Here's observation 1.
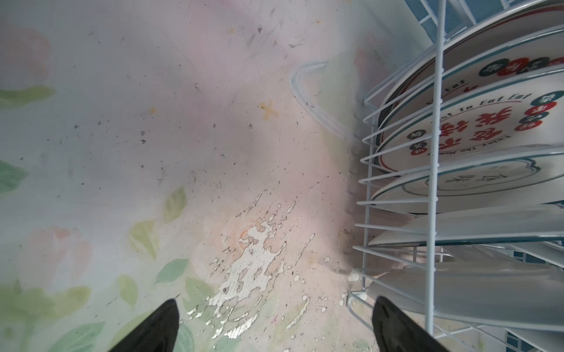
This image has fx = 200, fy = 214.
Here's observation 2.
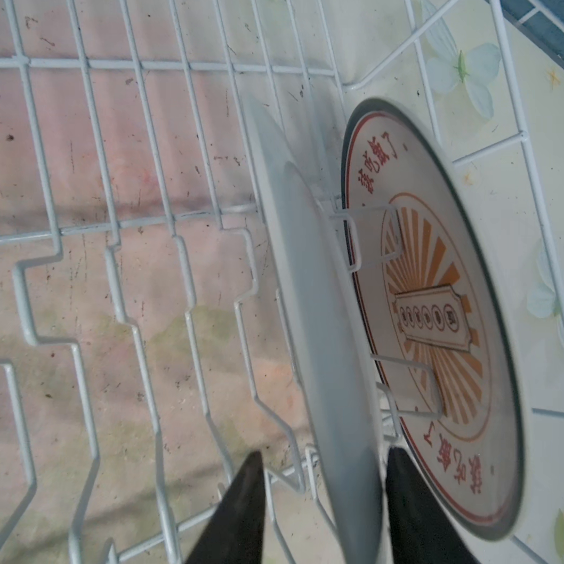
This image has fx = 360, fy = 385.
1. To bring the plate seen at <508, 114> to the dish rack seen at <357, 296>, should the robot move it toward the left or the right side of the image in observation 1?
left
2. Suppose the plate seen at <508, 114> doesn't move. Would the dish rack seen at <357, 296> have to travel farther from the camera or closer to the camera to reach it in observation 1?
closer
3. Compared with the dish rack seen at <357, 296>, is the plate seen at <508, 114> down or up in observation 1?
up
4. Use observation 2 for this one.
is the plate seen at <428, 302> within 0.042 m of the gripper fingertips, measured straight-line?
no
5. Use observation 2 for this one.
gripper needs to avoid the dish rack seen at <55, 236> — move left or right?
right
